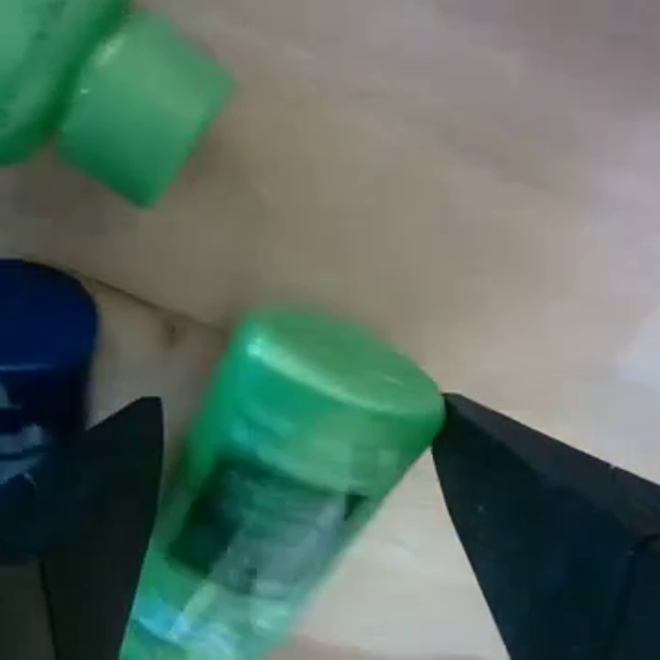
### Which side of the photo, bottom or top, should a crop start from so that the cap at pixel <153, 90> disappears before the green bottle at pixel <319, 420>? Format: JSON
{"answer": "top"}

### Were the wrist camera rolled upside down about its lens axis, would the cap at pixel <153, 90> show up to the right or left of the green bottle at pixel <319, 420>? Format: JSON
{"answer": "right"}

### If a tool must reach the cap at pixel <153, 90> from the side facing the green bottle at pixel <319, 420>, is that left or right, from the camera's view? Format: JSON
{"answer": "right"}

